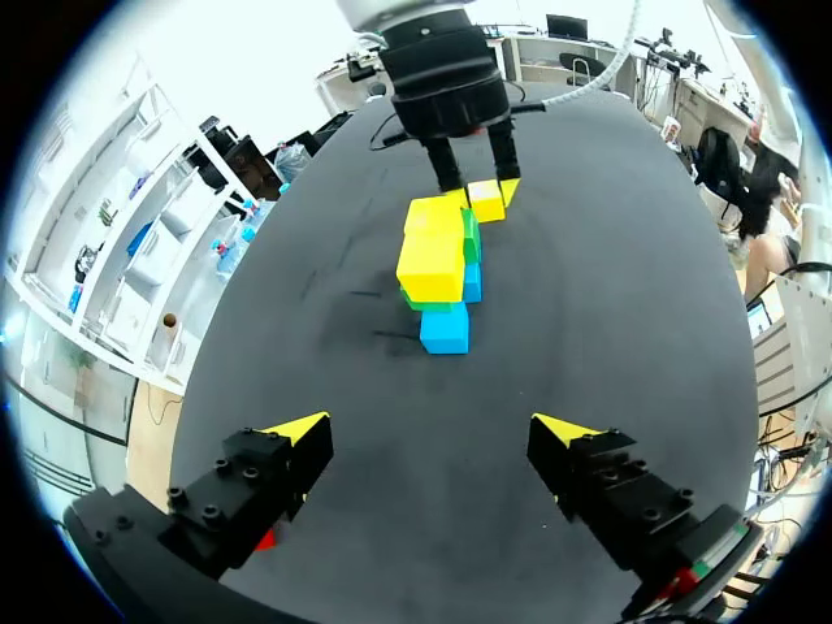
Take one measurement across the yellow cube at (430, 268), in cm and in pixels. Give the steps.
Physical size ≈ 3.8 cm
Opposite edges: (430, 234), (430, 302)
Size in the image = 302 - 234 = 68 px
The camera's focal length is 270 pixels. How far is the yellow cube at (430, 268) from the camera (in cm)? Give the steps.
Depth = focal length × physical size / size in the image = 270 × 3.8 / 68 = 15.1 cm
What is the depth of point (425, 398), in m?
0.20
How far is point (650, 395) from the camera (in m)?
0.15
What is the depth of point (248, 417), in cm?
22.4
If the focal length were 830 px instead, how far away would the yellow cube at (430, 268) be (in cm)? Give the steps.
Depth = focal length × physical size / size in the image = 830 × 3.8 / 68 = 46.4 cm
